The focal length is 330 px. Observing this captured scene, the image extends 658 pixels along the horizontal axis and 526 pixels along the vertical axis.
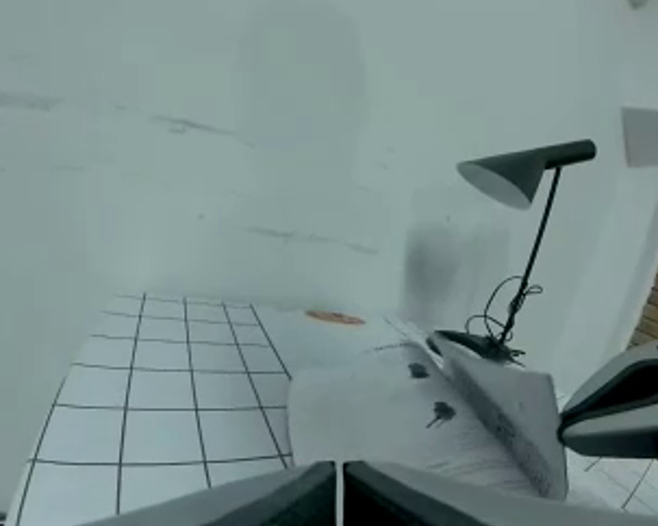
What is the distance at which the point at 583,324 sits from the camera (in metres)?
1.08

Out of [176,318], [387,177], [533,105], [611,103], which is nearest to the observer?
[176,318]

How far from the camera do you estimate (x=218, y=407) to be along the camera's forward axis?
30.2 cm

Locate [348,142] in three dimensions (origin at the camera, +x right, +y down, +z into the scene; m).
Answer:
(0.037, -0.230, 0.614)

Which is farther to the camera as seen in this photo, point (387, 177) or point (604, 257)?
point (604, 257)

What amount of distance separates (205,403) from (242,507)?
0.27 meters

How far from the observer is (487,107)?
2.328 ft

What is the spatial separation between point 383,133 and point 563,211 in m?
0.70

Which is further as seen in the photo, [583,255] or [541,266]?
[583,255]

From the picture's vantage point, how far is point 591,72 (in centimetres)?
82.6

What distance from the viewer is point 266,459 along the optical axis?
251 mm

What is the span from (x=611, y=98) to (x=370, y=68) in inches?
38.55

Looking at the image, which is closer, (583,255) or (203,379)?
(203,379)

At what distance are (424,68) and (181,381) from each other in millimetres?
712

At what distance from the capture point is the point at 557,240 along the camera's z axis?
0.94 meters

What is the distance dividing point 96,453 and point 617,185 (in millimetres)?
1602

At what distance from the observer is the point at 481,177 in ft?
1.81

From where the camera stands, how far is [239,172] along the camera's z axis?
1.820 ft

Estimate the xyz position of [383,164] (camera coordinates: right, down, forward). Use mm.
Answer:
(108, -201, 652)

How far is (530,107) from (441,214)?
0.41 meters

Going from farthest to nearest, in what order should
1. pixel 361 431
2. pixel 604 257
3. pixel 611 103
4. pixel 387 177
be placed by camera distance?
pixel 604 257 > pixel 611 103 > pixel 387 177 > pixel 361 431

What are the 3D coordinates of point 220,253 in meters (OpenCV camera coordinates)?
(-0.194, -0.020, 0.572)

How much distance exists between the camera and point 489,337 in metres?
0.69
